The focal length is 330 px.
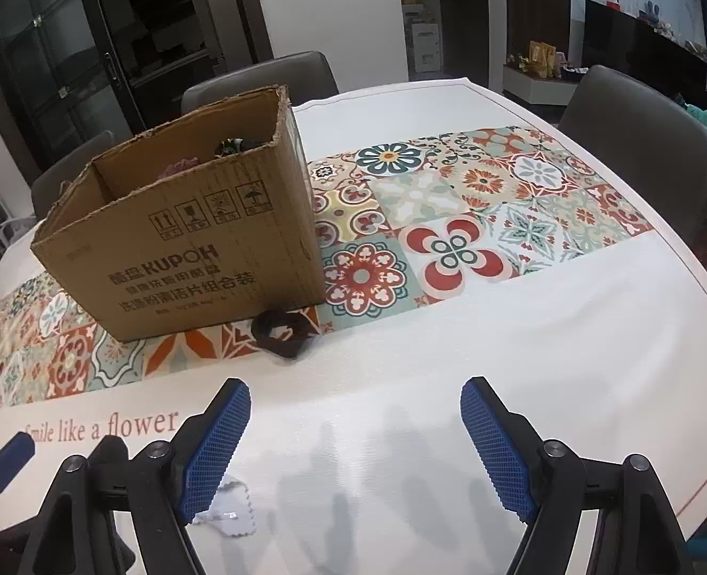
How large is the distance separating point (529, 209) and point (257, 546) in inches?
16.06

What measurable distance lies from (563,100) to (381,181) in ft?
8.024

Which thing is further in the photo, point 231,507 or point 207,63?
point 207,63

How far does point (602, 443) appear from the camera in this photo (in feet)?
0.553

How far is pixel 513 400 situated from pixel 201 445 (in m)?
0.207

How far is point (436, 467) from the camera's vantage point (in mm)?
187

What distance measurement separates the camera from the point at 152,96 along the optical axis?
2523 millimetres

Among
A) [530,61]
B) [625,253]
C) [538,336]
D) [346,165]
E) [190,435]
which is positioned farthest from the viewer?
[530,61]

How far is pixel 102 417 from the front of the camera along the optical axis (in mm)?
234

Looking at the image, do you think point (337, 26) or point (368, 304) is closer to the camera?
point (368, 304)

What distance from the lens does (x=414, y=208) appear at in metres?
0.352

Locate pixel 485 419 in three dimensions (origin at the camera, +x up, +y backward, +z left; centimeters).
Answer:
(-4.3, -9.5, -4.3)

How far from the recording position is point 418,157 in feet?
1.379

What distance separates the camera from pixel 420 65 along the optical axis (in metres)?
2.970

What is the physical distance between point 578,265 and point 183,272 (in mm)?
354

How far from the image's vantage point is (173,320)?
0.268 m

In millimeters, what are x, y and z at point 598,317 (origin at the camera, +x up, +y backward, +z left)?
(-26, -232, -218)

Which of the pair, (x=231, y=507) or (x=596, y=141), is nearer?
(x=231, y=507)

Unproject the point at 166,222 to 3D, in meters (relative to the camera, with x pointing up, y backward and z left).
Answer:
(0.043, -0.187, 0.122)

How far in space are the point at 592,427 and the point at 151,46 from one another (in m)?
4.211

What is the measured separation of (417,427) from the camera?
20.7 cm

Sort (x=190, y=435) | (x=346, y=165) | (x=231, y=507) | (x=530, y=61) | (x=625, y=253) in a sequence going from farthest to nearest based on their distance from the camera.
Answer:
(x=530, y=61)
(x=346, y=165)
(x=625, y=253)
(x=231, y=507)
(x=190, y=435)

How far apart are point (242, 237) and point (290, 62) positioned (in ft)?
2.104
